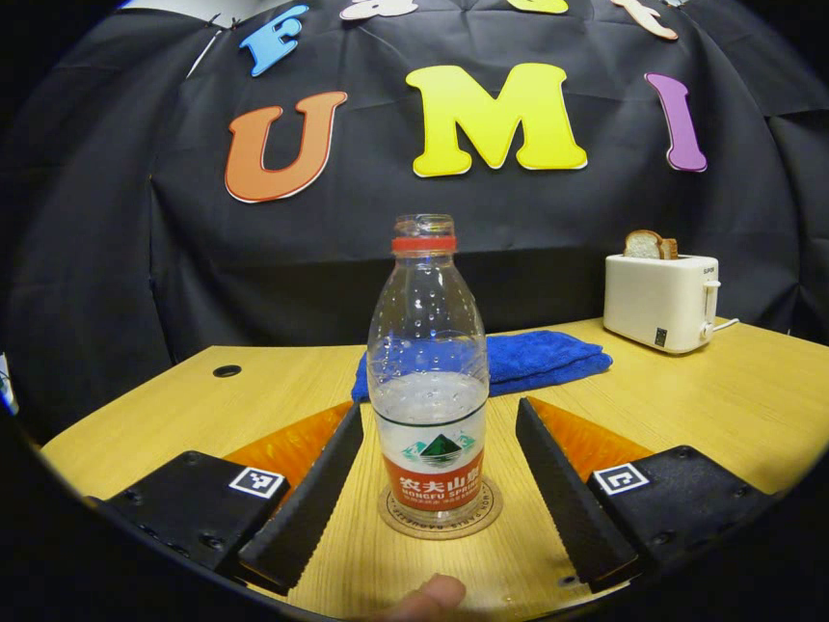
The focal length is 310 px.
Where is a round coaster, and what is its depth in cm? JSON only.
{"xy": [490, 500], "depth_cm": 15.0}
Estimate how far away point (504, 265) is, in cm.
51.2
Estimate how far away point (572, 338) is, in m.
0.403
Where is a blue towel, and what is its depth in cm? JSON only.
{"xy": [542, 358], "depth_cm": 34.5}
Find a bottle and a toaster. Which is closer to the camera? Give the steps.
Bottle: at (426, 331), depth ≈ 11.6 cm
Toaster: at (661, 292), depth ≈ 35.0 cm
Depths: 11.6 < 35.0
Closer: bottle
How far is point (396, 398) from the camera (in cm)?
11.4
